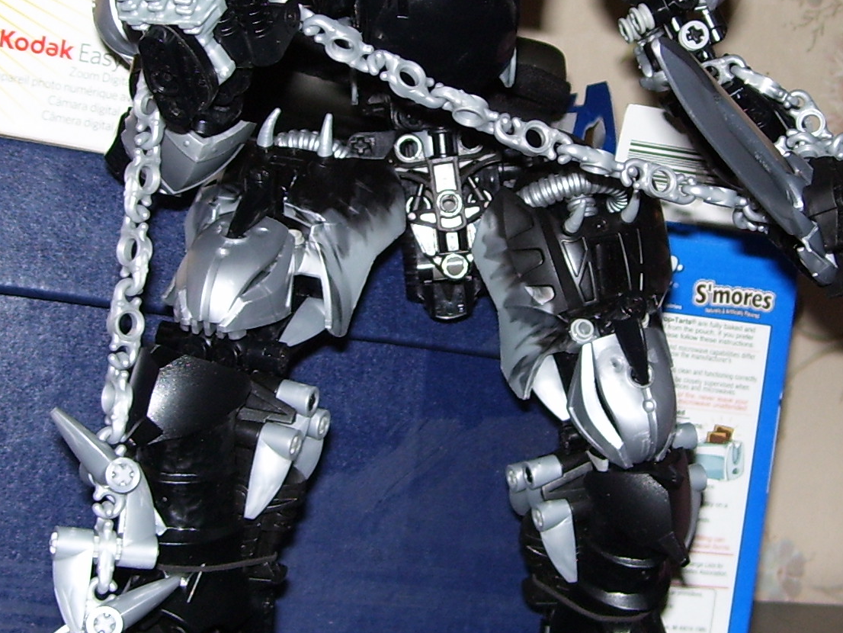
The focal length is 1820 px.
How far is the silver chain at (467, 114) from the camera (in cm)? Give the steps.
Endpoints: (104, 424), (763, 216)
True span ≈ 16.4 cm
Apparent span = √((763 - 104)² + (424 - 216)²) = 691 px
Depth = focal length · true span / apparent span = 1820 · 16.4 / 691 = 43.2 cm
